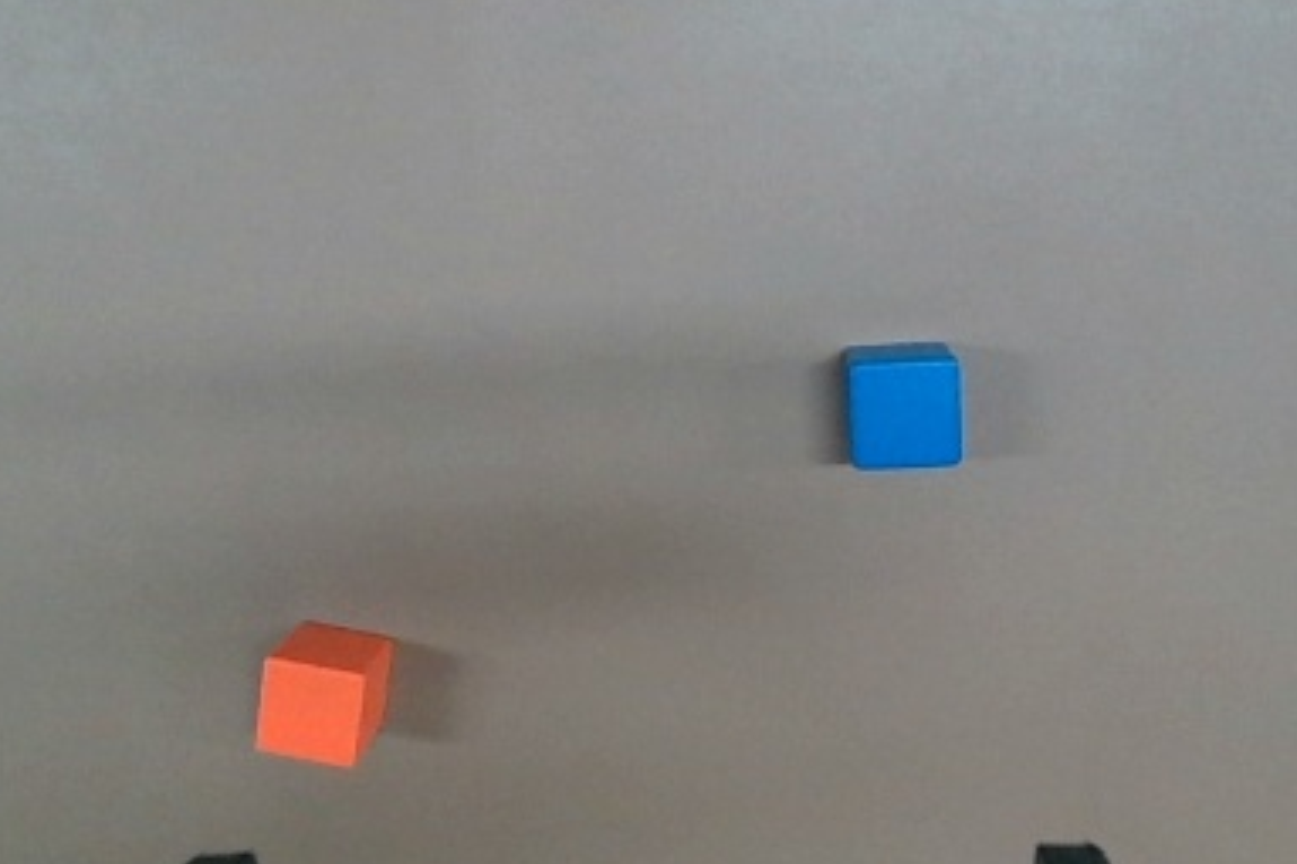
Suppose someone at the camera is told the blue block at 905,387 is leftward of the orange-red cube at 326,682. Were they told the truth? Return JSON. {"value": "no"}
Turn this picture upside down. Is the blue block at 905,387 then on the left or right of the orange-red cube at 326,682? Return JSON. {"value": "left"}
